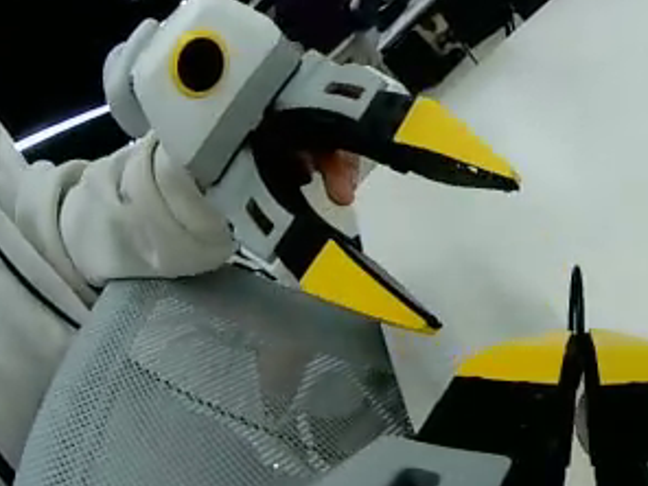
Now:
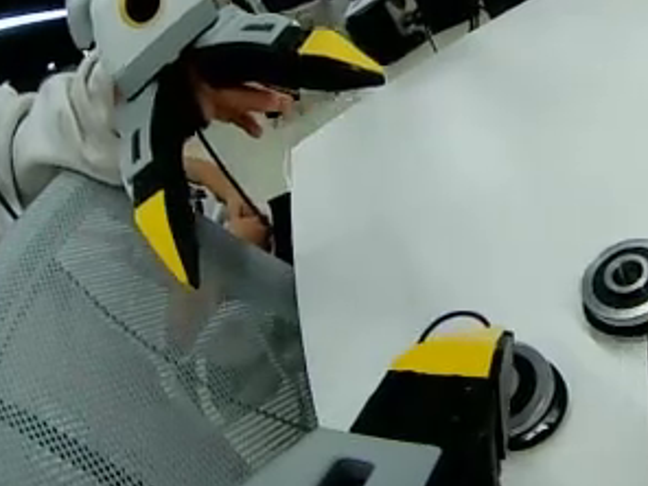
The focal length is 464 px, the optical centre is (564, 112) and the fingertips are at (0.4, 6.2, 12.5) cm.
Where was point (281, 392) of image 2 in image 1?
[387, 431]
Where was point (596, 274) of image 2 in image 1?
out of view
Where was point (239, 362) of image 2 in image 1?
[342, 411]
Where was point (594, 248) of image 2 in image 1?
out of view
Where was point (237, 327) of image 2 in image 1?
[333, 377]
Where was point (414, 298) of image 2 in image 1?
[514, 320]
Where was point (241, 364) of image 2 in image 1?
[344, 412]
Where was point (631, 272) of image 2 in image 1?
out of view
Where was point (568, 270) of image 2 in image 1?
out of view
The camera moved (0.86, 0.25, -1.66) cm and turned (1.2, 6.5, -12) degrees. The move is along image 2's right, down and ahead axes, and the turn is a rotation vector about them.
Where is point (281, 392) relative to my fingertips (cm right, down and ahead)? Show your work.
Match in image 1: (387, 431)
Lens distortion: too large to triangulate
Estimated depth ~ 20.3 cm
Right of the camera ~ -17.1 cm
Down from the camera ~ 17.0 cm
Offset = (right, down, depth) - fingertips = (-17.1, 17.0, 20.3) - (0.4, 6.2, 12.5) = (-17.5, 10.8, 7.8) cm
Between the fingers? no
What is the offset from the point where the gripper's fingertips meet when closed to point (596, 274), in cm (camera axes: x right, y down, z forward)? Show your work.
Match in image 1: out of view, so can't triangulate
Estimated depth ~ 18.6 cm
Right of the camera ~ 1.3 cm
Down from the camera ~ 6.8 cm
Offset = (right, down, depth) - fingertips = (1.3, 6.8, 18.6) - (0.4, 6.2, 12.5) = (0.9, 0.6, 6.1) cm
Between the fingers? no
